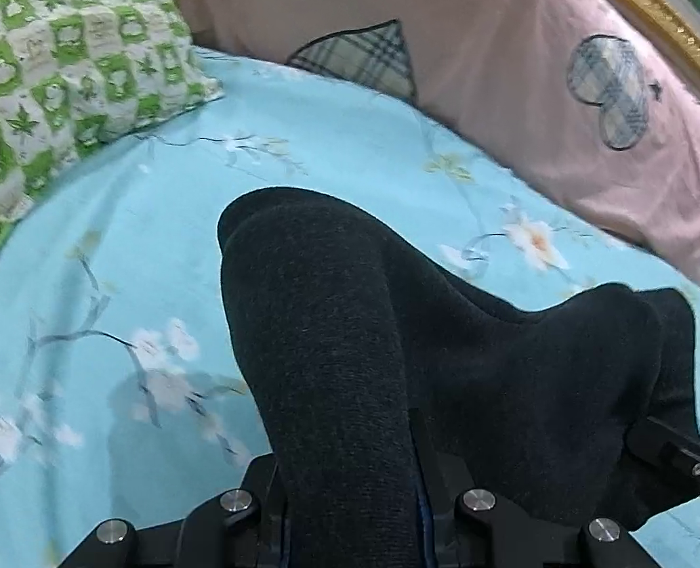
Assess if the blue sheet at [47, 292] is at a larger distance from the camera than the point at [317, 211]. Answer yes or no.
yes
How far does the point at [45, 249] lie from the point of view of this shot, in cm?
~22.7 centimetres
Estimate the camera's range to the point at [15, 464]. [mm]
~138 millimetres
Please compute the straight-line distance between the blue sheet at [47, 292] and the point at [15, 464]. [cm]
~10.9 centimetres
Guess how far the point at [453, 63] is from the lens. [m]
~0.484 metres
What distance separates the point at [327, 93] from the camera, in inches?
~18.8 inches
